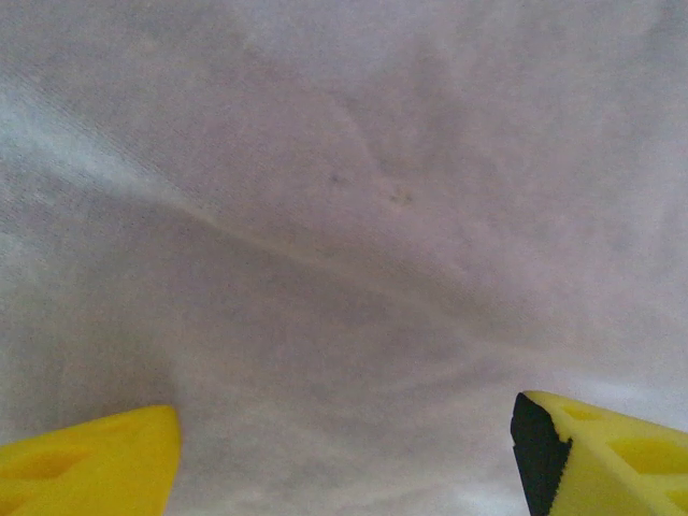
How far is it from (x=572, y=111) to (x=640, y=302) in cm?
5.9

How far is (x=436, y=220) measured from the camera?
3.78 inches

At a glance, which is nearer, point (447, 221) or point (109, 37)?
point (109, 37)

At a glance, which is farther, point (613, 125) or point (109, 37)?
point (613, 125)

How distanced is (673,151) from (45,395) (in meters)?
0.156

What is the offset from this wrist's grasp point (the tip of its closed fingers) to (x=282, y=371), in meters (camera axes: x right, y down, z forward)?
(-0.015, -0.008, 0.007)

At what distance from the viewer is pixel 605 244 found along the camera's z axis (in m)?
0.107

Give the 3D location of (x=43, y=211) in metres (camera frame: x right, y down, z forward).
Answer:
(-0.056, -0.009, 0.079)

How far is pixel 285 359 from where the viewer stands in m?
0.100

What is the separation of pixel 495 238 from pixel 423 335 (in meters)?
0.029

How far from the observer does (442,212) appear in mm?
95

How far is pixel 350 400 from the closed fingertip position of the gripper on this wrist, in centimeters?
1.4

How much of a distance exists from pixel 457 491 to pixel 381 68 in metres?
0.119

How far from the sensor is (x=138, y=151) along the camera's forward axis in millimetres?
79

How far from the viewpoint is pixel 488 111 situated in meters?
0.090

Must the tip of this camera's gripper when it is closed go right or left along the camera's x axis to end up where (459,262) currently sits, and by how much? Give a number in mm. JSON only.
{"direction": "right", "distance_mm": 28}

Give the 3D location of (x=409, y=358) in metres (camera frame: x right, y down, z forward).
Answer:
(0.018, 0.025, 0.107)

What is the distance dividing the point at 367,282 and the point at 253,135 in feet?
0.132

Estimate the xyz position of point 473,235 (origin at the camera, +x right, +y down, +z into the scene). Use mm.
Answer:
(32, -5, 99)

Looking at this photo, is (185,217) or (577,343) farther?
(577,343)

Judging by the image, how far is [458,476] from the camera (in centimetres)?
12.4

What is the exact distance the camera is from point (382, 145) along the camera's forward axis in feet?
0.289

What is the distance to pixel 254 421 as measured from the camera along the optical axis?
0.104m

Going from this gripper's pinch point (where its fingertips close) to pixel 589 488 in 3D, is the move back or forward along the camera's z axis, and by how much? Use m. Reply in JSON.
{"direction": "back", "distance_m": 0.028}

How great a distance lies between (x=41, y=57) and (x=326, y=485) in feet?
0.381
